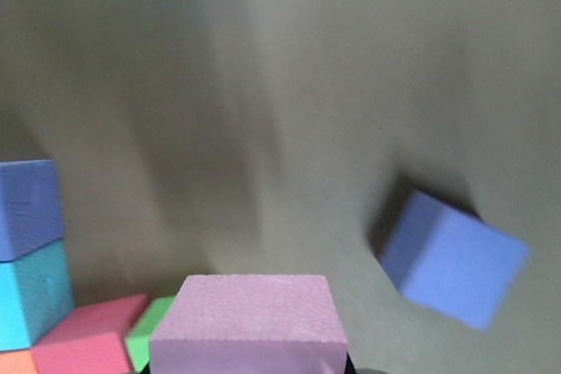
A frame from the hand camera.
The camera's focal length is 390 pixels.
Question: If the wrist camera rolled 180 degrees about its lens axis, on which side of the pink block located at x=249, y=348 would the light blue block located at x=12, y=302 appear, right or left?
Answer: right

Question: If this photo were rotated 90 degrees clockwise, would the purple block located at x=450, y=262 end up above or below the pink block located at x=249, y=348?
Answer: below

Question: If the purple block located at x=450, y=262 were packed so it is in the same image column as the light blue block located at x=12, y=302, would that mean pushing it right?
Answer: no

